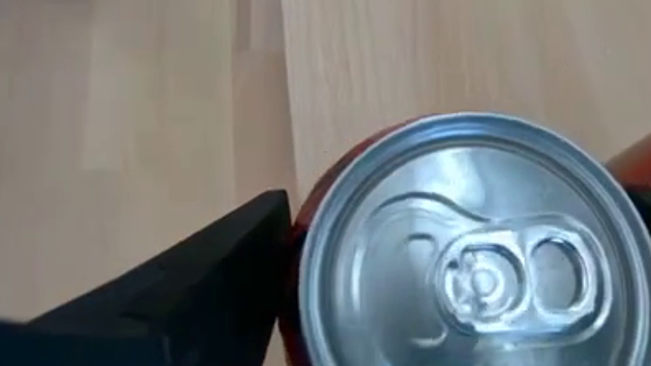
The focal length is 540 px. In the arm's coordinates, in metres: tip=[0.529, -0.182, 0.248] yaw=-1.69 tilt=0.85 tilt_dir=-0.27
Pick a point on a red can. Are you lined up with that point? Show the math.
Red can: at (475, 271)
Spot straight below the gripper: (455, 223)
Error right in the image ≈ -0.004 m
Error up in the image ≈ -0.016 m
Image right, in the arm's axes = (cos(yaw), sin(yaw)) = (cos(-1.69), sin(-1.69)) = (-0.119, -0.993)
Image up, in the arm's axes = (-sin(yaw), cos(yaw)) = (0.993, -0.119)
Move = error right * image right + error up * image up = -0.004 * (-0.119, -0.993) + (-0.016) * (0.993, -0.119) = (-0.015, 0.006) m
New position = tip + move = (0.529, -0.182) + (-0.015, 0.006) = (0.514, -0.176) m
Distance to move = sqrt((-0.015)^2 + 0.006^2) = 0.016 m
Lined up (within 0.02 m)? 0.016 < 0.02, so yes
